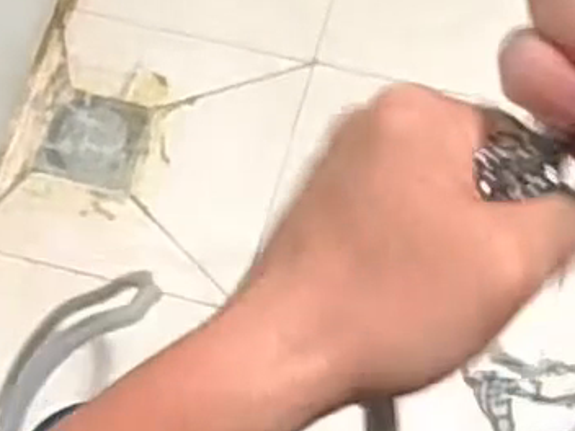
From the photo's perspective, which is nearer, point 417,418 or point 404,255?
point 404,255

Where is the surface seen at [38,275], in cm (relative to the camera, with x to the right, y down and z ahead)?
(-24.0, 5.8, 99.9)

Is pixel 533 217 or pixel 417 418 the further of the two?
pixel 417 418

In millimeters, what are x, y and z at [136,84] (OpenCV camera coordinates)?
(-159, -138, 1093)

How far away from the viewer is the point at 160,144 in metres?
1.066

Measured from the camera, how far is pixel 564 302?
944mm

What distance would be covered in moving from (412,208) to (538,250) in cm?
3.8

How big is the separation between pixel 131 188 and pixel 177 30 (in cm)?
19.0

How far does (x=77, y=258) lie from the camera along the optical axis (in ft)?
3.305

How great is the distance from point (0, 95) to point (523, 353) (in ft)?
1.885

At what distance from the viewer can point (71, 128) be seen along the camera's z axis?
1070 millimetres

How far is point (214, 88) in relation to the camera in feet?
3.570

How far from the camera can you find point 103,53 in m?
1.104

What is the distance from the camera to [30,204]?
3.370 feet

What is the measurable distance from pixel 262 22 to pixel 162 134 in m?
0.168

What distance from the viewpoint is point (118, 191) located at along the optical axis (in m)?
1.042

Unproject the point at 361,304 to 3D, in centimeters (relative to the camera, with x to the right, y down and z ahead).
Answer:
(2.0, 2.5, 28.4)

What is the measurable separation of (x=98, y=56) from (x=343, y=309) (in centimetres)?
86.9

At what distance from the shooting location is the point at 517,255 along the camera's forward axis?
28.3cm

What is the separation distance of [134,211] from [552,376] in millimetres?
432
